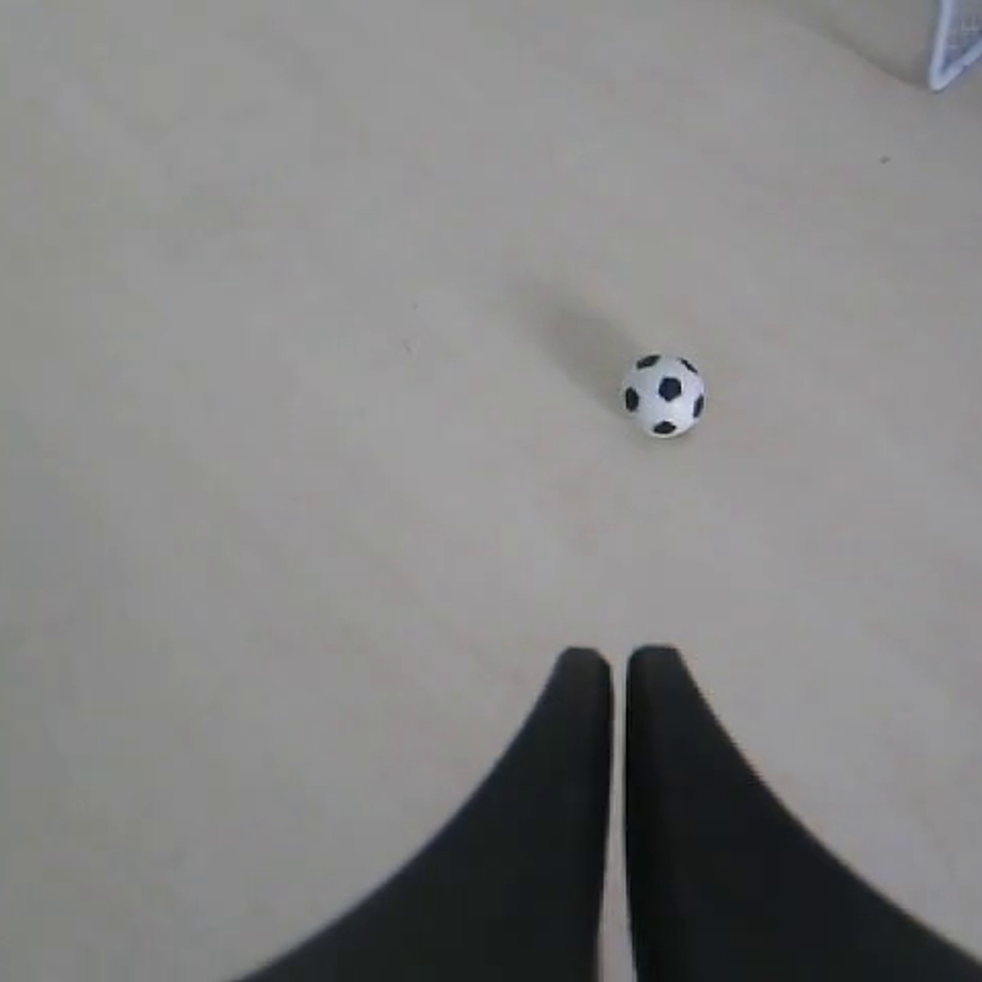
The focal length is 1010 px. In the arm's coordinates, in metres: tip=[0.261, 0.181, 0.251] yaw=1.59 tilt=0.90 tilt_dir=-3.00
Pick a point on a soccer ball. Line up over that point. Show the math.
Soccer ball: at (661, 387)
Going straight down, the gripper lands at: (717, 930)
Offset right in the picture ≈ -0.014 m
Offset up in the picture ≈ 0.198 m
Picture right, in the arm's axes = (cos(yaw), sin(yaw)) = (cos(1.59), sin(1.59)) = (-0.019, 1.000)
Picture up, in the arm's axes = (-sin(yaw), cos(yaw)) = (-1.000, -0.019)
Move = offset right · picture right + offset up · picture up = -0.014 · (-0.019, 1.000) + 0.198 · (-1.000, -0.019) = (-0.198, -0.018) m
Target = tip + move = (0.261, 0.181) + (-0.198, -0.018) = (0.063, 0.163) m
Distance to move = √((-0.198)² + (-0.018)²) = 0.199 m
Lined up already (within 0.02 m)? 0.199 ≥ 0.02, so no
